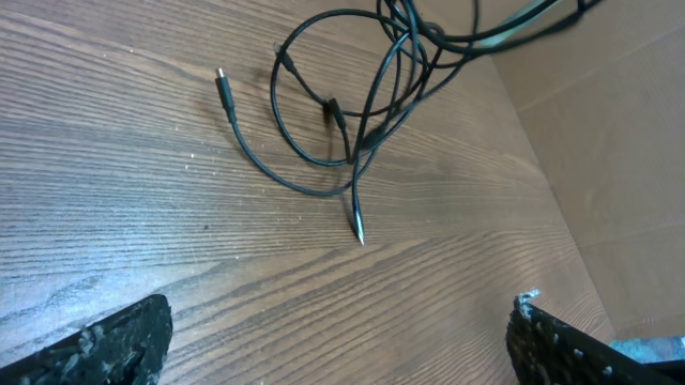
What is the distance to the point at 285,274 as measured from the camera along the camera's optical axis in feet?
0.876

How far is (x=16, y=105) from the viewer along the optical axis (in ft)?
0.629

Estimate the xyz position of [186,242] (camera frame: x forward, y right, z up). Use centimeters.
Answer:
(22.6, -10.2, -3.2)

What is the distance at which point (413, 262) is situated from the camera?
1.248 ft

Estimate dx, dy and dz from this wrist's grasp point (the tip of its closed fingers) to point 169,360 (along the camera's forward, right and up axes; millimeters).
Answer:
(99, -97, -61)

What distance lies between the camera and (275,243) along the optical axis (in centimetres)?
27.1

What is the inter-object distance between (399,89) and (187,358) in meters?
0.440

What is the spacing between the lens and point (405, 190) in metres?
0.422

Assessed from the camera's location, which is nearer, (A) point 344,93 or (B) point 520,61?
(A) point 344,93

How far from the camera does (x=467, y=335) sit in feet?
1.296

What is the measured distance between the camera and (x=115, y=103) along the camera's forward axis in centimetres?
22.9

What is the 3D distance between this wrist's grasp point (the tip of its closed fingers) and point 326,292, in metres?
0.197

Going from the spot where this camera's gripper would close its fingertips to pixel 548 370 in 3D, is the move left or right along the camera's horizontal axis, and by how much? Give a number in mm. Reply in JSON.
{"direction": "right", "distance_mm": 47}

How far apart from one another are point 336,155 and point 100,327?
30.2 centimetres

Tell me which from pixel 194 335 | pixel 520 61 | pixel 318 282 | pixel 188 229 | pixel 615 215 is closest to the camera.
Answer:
pixel 194 335

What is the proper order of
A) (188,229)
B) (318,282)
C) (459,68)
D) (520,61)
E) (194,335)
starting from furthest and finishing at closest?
(520,61)
(459,68)
(318,282)
(188,229)
(194,335)

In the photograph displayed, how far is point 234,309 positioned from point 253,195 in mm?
88

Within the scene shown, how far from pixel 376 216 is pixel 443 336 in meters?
0.146

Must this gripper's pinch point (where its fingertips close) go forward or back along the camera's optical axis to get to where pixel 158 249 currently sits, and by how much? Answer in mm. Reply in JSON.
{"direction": "forward", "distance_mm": 118}

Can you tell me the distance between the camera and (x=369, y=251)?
13.38 inches

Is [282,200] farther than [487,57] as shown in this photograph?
No

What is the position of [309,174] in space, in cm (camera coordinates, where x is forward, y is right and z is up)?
(32.4, -3.1, 1.7)

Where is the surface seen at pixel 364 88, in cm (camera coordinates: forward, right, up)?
(45.1, 2.7, 13.6)

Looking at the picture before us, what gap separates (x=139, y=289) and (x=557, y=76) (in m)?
1.020

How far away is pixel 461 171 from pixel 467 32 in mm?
556

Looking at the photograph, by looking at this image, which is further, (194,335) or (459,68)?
(459,68)

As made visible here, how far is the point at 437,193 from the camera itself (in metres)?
0.475
